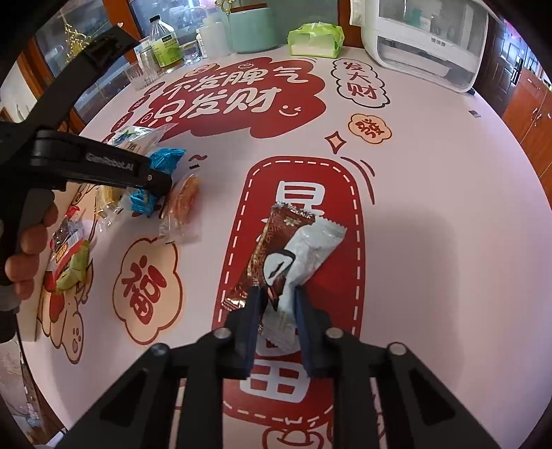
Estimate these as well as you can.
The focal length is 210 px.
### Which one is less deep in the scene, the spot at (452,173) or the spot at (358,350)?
the spot at (358,350)

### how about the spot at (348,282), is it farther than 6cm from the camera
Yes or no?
yes

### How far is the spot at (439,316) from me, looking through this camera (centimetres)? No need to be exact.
about 11cm

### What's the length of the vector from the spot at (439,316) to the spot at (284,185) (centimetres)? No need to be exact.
about 15cm

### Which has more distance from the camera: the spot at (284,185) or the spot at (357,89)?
the spot at (357,89)

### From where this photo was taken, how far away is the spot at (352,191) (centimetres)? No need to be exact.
about 15cm

